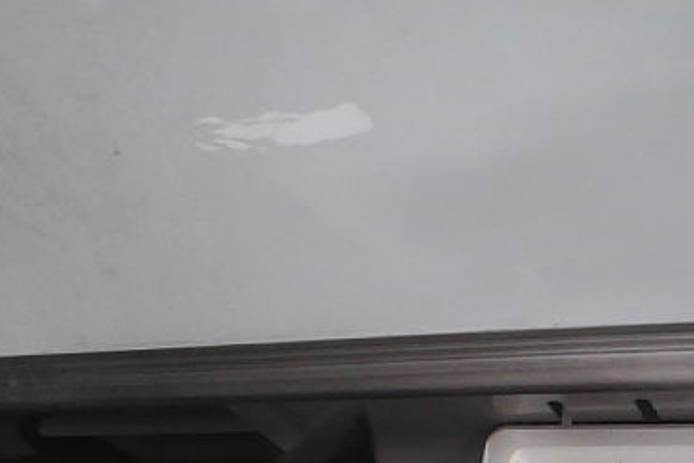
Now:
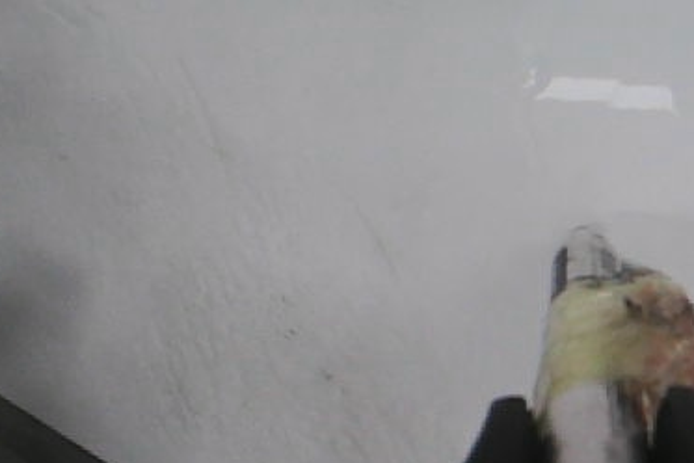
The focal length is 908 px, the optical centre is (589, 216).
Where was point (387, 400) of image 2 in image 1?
out of view
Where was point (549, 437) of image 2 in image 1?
on the gripper
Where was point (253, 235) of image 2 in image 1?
out of view
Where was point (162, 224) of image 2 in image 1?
out of view
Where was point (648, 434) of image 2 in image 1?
on the gripper
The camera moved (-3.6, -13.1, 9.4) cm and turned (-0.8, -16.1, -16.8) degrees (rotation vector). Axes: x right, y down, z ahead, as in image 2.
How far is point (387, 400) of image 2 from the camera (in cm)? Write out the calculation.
Match in image 1: out of view, so can't triangulate
Depth by eye ≈ 26.8 cm
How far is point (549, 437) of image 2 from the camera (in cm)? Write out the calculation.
Match in image 1: it moves with the camera, so can't triangulate
Depth by eye ≈ 10.4 cm
